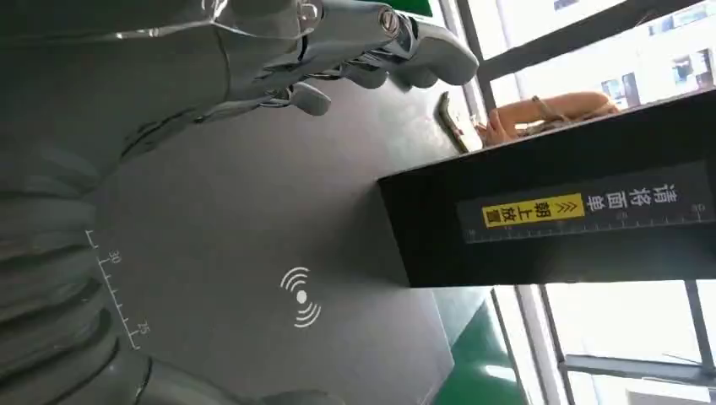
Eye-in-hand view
1. Tell me how far into the scene the point at column 100, row 231 sits, measured from the camera. I need it in m.
Approx. 0.215m.
